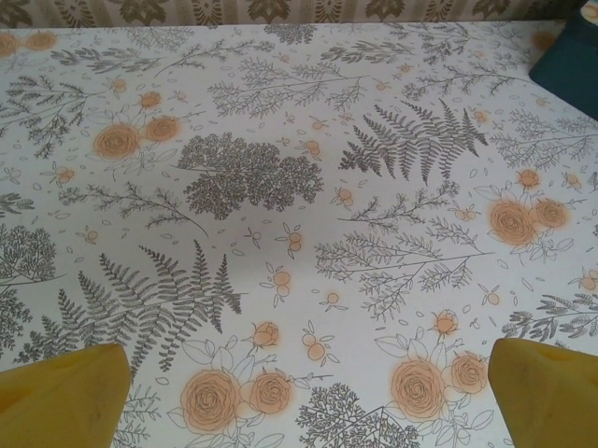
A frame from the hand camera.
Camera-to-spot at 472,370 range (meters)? 0.270 m
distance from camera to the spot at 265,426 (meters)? 0.244 m
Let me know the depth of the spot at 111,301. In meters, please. 0.271 m
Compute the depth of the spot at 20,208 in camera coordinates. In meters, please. 0.297 m
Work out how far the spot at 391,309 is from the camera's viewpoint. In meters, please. 0.285 m
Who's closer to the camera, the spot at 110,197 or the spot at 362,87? the spot at 110,197
